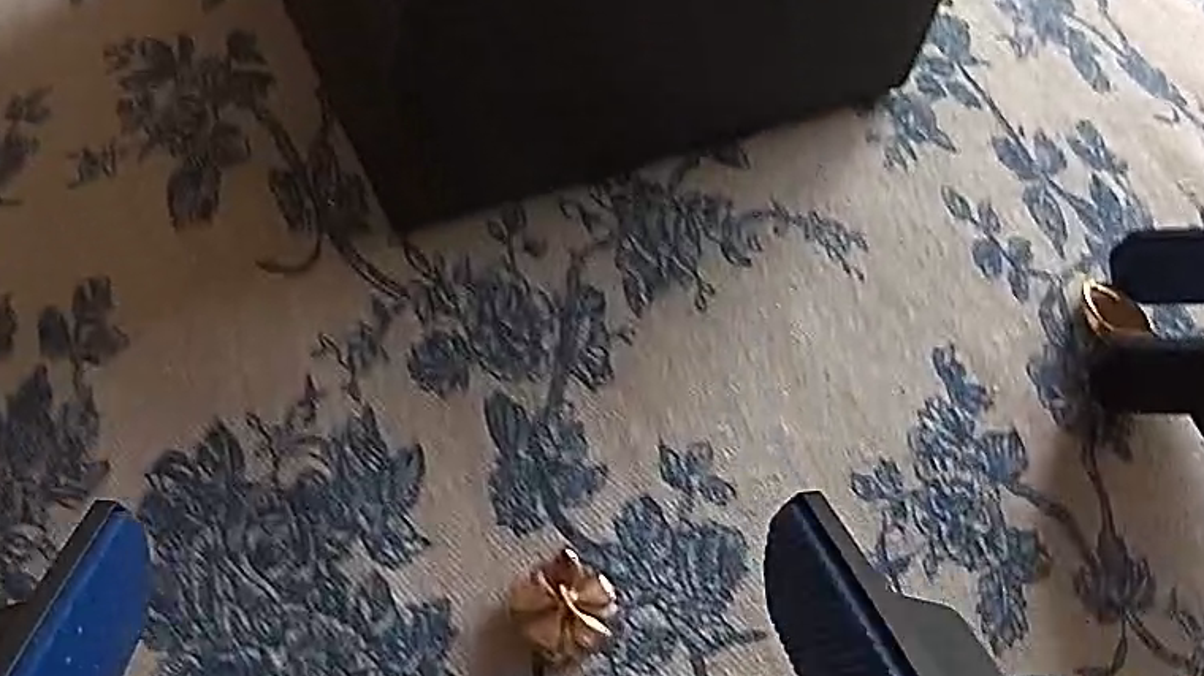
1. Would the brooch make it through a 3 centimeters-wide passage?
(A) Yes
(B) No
A
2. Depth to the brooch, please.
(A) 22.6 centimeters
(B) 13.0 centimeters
B
